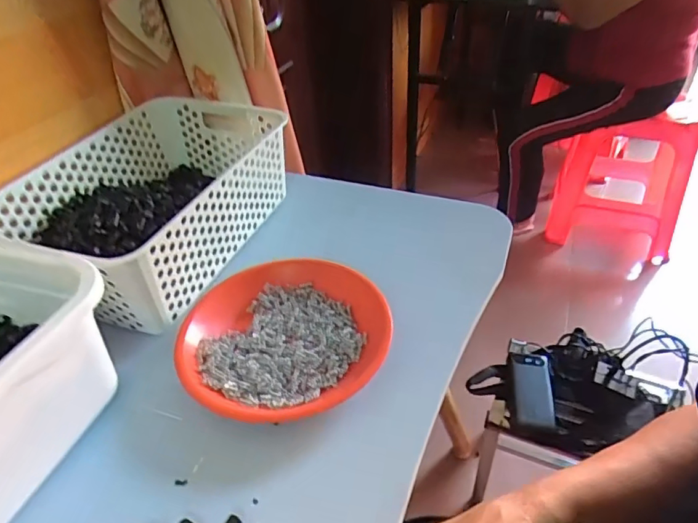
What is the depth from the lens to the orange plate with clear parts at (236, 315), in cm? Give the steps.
Edges: (175, 340), (391, 340)
Actual span across the view ≈ 20.8 cm
Span in pixels = 391 - 175 = 216 px
Focal length ≈ 500 px
Distance from the camera = focal length × actual span / span in pixels = 500 × 20.8 / 216 = 48.1 cm
